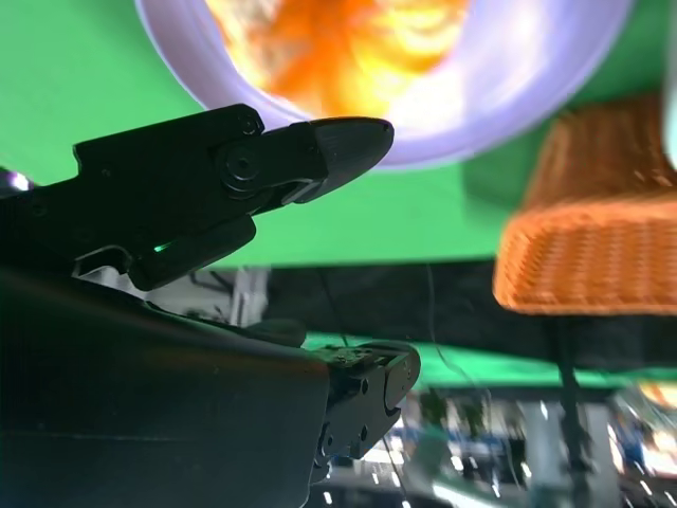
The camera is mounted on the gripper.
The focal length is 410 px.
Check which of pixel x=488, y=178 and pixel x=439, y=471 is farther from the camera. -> pixel x=439, y=471
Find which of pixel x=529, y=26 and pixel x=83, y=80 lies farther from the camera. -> pixel x=83, y=80
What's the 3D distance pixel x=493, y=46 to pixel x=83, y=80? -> 21.5 cm
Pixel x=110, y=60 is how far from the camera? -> 20.8 cm
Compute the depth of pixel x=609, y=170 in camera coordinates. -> 20.7 cm
